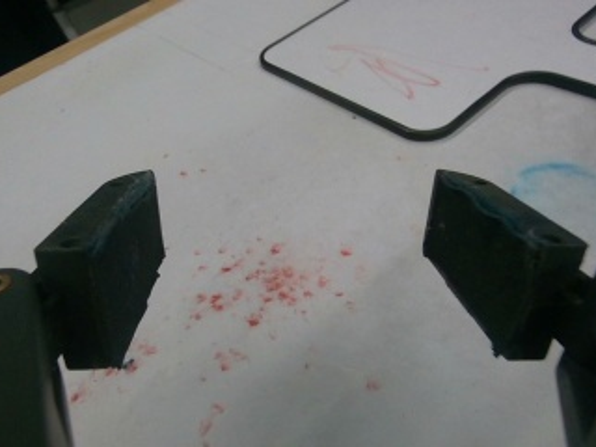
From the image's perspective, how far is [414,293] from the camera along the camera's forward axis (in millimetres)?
166

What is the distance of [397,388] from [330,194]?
0.320 feet

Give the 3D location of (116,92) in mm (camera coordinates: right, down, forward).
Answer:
(-143, -103, 309)

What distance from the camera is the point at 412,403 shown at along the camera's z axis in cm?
14.1

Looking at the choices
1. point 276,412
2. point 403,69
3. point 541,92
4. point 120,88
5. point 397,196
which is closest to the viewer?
point 276,412

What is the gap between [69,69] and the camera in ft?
1.14

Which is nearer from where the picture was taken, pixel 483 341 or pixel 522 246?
pixel 522 246

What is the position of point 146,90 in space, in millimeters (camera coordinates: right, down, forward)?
(-117, -102, 303)

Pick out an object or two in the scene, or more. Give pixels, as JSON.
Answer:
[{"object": "faint blue ring", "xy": [574, 190]}]

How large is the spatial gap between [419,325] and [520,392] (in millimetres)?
38

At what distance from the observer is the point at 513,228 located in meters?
0.08

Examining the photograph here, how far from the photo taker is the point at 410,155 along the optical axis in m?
0.21

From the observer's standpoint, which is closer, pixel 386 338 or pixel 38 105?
pixel 386 338

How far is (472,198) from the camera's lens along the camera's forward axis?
9.4 centimetres

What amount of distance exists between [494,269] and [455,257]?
0.046 ft

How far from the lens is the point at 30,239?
0.718 ft

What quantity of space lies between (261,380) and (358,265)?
0.207ft

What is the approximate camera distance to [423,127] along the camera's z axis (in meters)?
0.22
